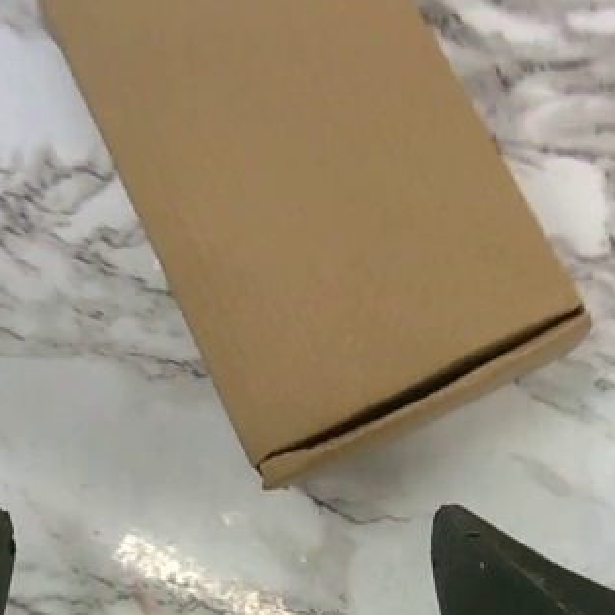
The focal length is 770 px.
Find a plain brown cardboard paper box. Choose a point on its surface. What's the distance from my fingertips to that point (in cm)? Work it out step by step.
Where the fingertips would meet: at (218, 527), depth ≈ 14.9 cm
Plain brown cardboard paper box: at (365, 273), depth ≈ 19.6 cm
Ahead = object depth − fingertip depth = 19.6 − 14.9 = 4.7 cm
Right of the fingertips ≈ 3.5 cm
Down from the fingertips ≈ -5.8 cm
Straight-line distance = √(ahead² + right² + down²) = √(4.7² + 3.5² + (-5.8)²) = 8.2 cm
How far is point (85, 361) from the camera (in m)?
0.276
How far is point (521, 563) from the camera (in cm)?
11.0
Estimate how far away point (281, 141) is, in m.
0.204
